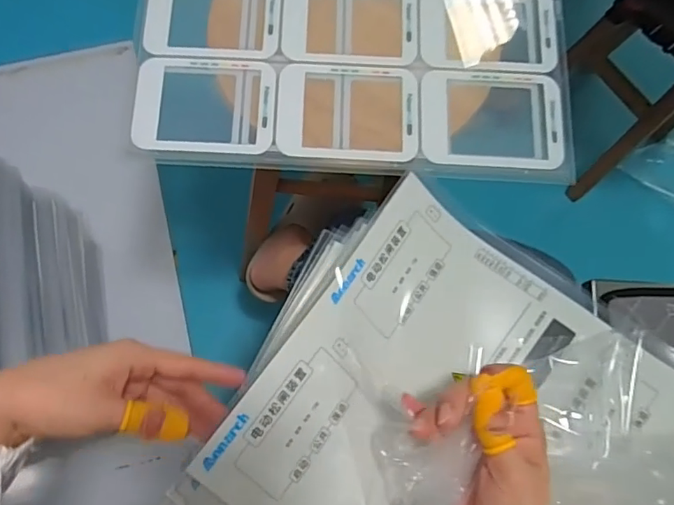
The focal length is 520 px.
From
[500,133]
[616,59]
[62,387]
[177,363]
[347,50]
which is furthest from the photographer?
[616,59]

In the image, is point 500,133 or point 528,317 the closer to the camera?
point 528,317

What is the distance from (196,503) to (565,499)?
278mm

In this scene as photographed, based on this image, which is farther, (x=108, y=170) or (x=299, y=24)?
(x=108, y=170)

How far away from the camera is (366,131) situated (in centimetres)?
50.2

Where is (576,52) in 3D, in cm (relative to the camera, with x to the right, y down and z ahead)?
(43.6, -36.7, 103.7)

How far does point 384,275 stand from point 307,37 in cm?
27.3

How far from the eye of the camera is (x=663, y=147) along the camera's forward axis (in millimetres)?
1224

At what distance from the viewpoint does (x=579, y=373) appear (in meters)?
0.407

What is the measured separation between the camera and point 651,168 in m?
1.230

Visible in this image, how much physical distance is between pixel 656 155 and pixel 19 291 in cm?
128.6

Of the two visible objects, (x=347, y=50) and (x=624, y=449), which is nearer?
(x=624, y=449)

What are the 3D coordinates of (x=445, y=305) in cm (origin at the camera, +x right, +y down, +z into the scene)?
(8.2, 4.2, 41.1)

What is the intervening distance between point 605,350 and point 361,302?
0.620ft

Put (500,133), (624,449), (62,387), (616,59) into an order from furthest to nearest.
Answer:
(616,59)
(500,133)
(624,449)
(62,387)

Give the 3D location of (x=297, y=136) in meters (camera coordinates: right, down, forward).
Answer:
(-0.040, -0.108, 0.491)

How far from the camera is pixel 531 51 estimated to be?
543 millimetres

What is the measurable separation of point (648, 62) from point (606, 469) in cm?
79.7

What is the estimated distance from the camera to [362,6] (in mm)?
538

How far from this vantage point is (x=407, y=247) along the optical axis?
1.337 ft

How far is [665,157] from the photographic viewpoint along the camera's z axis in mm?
1220

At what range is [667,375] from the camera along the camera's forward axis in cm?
40.9

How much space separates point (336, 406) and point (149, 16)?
42.2 cm
